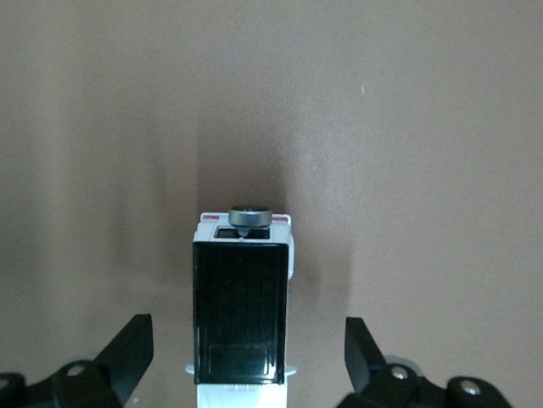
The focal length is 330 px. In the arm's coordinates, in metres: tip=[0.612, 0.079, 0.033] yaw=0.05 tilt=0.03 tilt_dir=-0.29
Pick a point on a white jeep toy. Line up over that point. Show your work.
White jeep toy: pixel (241, 299)
Spot straight below the gripper: (252, 325)
Error right in the picture ≈ -0.003 m
Error up in the picture ≈ 0.024 m
Picture right, in the arm's axes = (cos(yaw), sin(yaw)) = (cos(0.05), sin(0.05)) = (0.999, 0.050)
Picture up, in the arm's axes = (-sin(yaw), cos(yaw)) = (-0.050, 0.999)
Move = error right * picture right + error up * picture up = -0.003 * (0.999, 0.050) + 0.024 * (-0.050, 0.999) = (-0.004, 0.024) m
Target = tip + move = (0.612, 0.079) + (-0.004, 0.024) = (0.608, 0.103) m
Length of the move = sqrt((-0.004)^2 + 0.024^2) = 0.024 m
Lined up already (within 0.02 m)? 0.024 >= 0.02, so no
